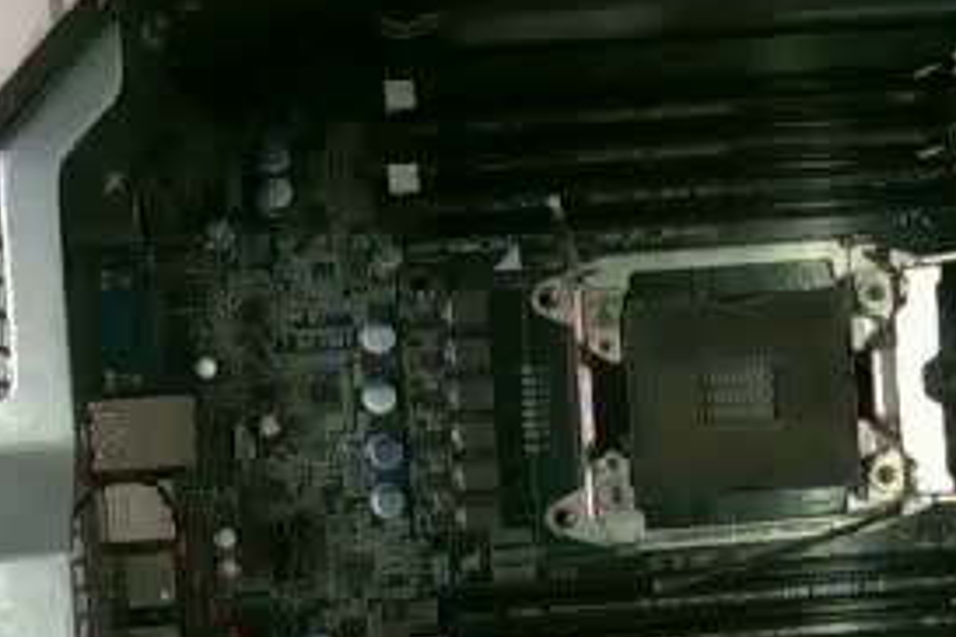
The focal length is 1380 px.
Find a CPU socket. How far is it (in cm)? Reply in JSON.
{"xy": [726, 372], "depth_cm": 35.1}
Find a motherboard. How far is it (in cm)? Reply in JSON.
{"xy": [681, 484], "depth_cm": 35.1}
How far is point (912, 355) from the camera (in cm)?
34.3
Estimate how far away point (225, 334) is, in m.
0.350
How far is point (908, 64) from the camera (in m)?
0.347
